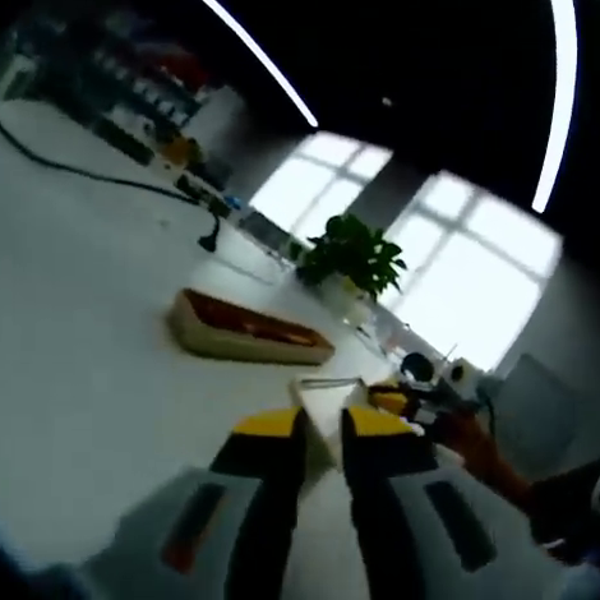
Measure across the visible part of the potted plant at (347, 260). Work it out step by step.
Real size ≈ 35.8 cm
Endpoints: (325, 229), (376, 300)
Size in the image = √((376 - 325)² + (300 - 229)²) = 87 px
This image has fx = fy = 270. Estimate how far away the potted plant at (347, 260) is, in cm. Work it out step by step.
Distance from the camera = focal length × real size / size in the image = 270 × 35.8 / 87 = 111.1 cm
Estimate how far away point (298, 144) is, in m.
4.056
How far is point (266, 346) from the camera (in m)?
0.226
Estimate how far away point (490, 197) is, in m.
2.460
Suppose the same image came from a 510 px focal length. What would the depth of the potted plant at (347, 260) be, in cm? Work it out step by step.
Distance from the camera = focal length × real size / size in the image = 510 × 35.8 / 87 = 209.9 cm
